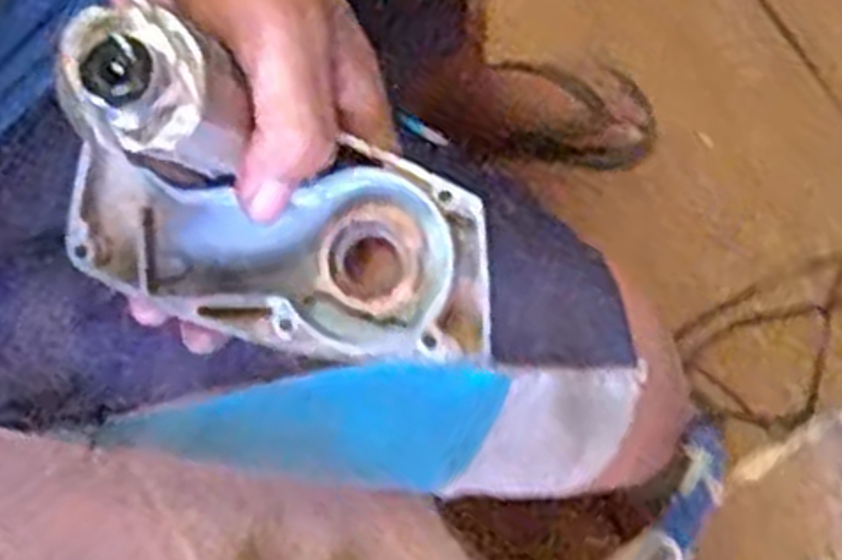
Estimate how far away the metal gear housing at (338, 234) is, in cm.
36.1
